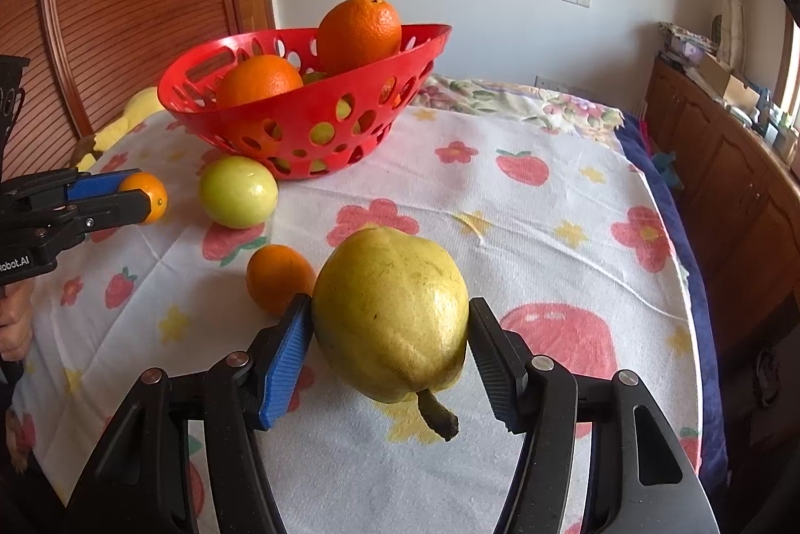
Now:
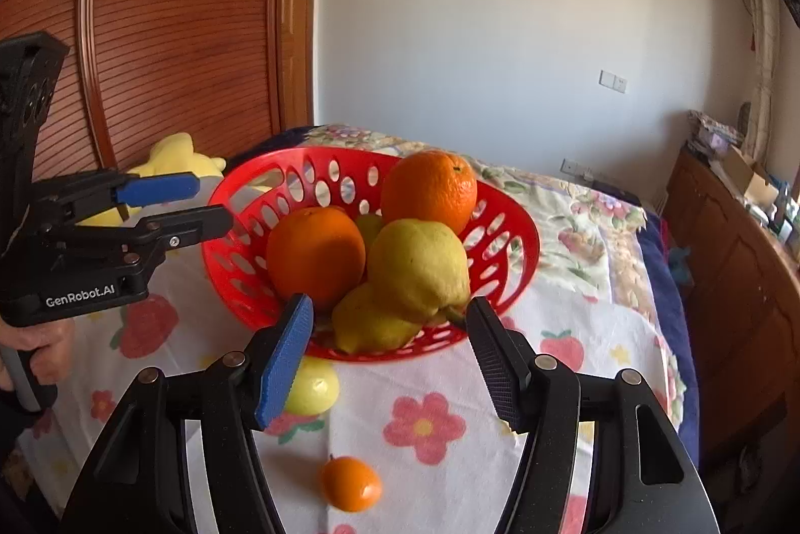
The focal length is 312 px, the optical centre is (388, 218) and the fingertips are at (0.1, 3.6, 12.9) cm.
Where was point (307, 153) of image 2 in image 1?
[254, 37]
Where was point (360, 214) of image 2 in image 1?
[306, 74]
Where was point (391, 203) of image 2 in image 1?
[325, 50]
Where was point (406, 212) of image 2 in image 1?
[337, 52]
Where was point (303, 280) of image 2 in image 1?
[245, 123]
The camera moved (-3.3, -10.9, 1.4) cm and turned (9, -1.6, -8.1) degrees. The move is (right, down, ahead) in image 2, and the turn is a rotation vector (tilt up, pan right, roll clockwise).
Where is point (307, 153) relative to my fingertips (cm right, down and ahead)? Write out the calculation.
Match in image 1: (254, 37)
Lens distortion: too large to triangulate
Estimated depth ~ 29.7 cm
Right of the camera ~ -8.0 cm
Down from the camera ~ -6.4 cm
From the fingertips = (right, down, depth) - fingertips = (-8.0, -6.4, 29.7) - (0.1, 3.6, 12.9) = (-8.1, -10.0, 16.8) cm
Between the fingers? no
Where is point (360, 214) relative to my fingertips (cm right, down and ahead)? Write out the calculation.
Match in image 1: (306, 74)
Lens distortion: too large to triangulate
Estimated depth ~ 32.2 cm
Right of the camera = (x - centre x) * depth / focal length = (360 - 388) * 32.2 / 312 = -2.9 cm
Down from the camera = (y - centre y) * depth / focal length = (214 - 218) * 32.2 / 312 = -0.4 cm
From the fingertips = (right, down, depth) - fingertips = (-2.9, -0.4, 32.2) - (0.1, 3.6, 12.9) = (-3.0, -4.0, 19.3) cm
Between the fingers? no
